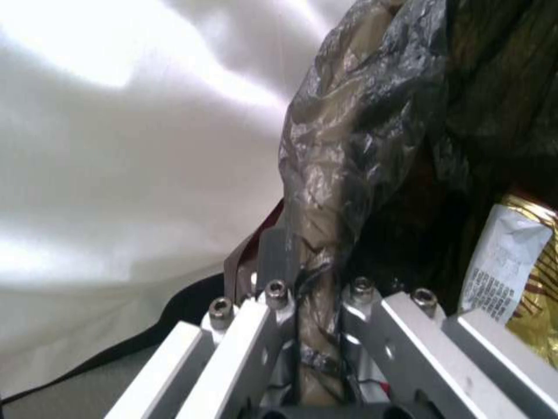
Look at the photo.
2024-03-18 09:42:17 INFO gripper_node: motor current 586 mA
How much greater is the camera distance to the spot at pixel 96,92 than to the spot at pixel 218,312 in inches? -> About 2.4 inches
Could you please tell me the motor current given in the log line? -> 586 mA
the spot at pixel 296,276 further from lens than the spot at pixel 48,333 -> No
What's the distance from my viewpoint to the dark plastic liner at pixel 349,133 in inches? -> About 4.2 inches
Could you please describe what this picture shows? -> A metal gripper is closing around a twisted length of thin, dark, see-through plastic, with a shiny white surface on the left and a gold wrapper with a white label on the right.
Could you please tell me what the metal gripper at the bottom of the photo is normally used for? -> Grasping and holding objects.
Next, the distance between the dark plastic liner at pixel 349,133 and the spot at pixel 296,276. [inches] -> About 1.8 inches
